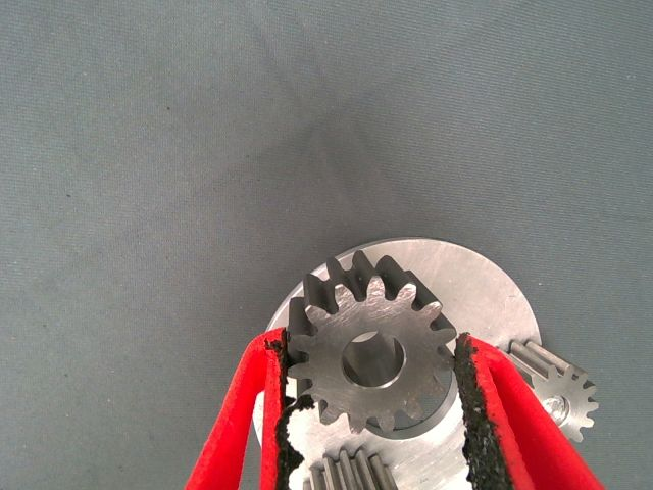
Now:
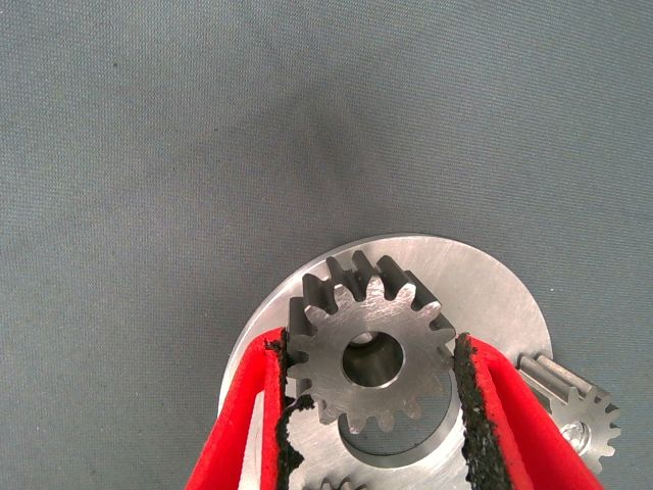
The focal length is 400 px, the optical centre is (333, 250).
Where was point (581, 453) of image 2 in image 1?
[562, 425]
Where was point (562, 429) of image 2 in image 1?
[545, 403]
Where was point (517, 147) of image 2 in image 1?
[503, 161]
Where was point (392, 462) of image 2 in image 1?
[400, 435]
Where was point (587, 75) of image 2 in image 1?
[563, 96]
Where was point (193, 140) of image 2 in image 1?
[229, 165]
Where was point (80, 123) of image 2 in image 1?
[141, 155]
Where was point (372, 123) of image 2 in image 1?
[376, 145]
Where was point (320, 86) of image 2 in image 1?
[332, 117]
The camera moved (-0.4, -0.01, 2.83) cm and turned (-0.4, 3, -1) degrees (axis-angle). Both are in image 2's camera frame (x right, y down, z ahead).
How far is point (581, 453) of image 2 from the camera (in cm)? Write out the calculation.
Match in image 1: (562, 425)
Lens distortion: small
With the camera's turn undone = (562, 425) rotated by (0.4, -3, 1) degrees = (531, 421)
Shift in x = 531 - 581 = -50 px
Pixels from centre = 531 - 333 = 198 px
Depth = (focal length * move right - pixels from centre * move ahead) / shift = (400 * (-0.4) - 198 * 2.83) / (-50) = (-160 - 560.34) / (-50) = -720.34 / (-50) = 14.4 cm
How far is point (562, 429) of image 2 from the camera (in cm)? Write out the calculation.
Match in image 1: (545, 403)
Lens distortion: small
With the camera's turn undone = (545, 403) rotated by (0.4, -3, 1) degrees = (516, 399)
Shift in x = 516 - 562 = -46 px
Pixels from centre = 516 - 333 = 183 px
Depth = (focal length * move right - pixels from centre * move ahead) / shift = (400 * (-0.4) - 183 * 2.83) / (-46) = (-160 - 517.89) / (-46) = -677.89 / (-46) = 14.7 cm
